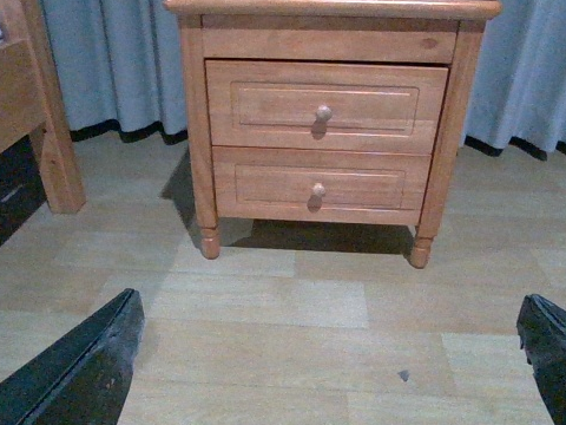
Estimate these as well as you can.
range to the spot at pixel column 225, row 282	883 millimetres
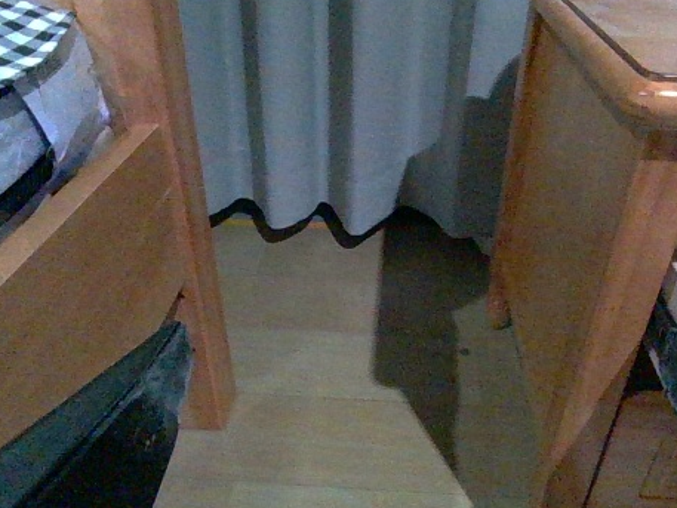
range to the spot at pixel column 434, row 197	988 millimetres
